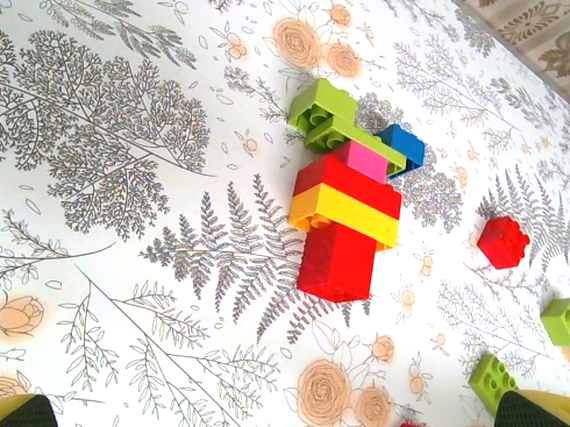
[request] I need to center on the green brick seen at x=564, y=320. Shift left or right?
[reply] right
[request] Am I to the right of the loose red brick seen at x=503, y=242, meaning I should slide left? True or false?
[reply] false
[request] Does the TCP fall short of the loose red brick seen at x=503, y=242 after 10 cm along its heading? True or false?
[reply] true
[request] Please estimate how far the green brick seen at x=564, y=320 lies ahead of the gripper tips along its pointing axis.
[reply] 25.5 cm
